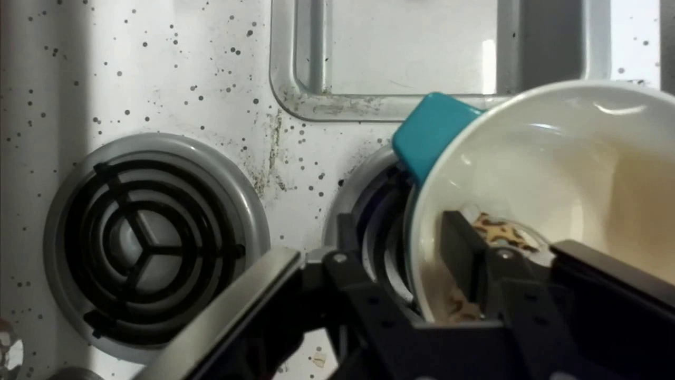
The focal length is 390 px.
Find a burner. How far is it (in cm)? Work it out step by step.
Position in the image: (155, 231)
Edges: (63, 310), (225, 158)
Span in the image = √((225 - 63)² + (310 - 158)²) = 222 px
Actual span ≈ 13.8 cm
Distance = focal length · actual span / span in the image = 390 · 13.8 / 222 = 24.2 cm
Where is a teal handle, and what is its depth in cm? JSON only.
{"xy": [432, 136], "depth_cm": 16.0}
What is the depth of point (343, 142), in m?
0.246
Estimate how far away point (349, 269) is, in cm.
11.6
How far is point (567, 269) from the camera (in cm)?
11.6
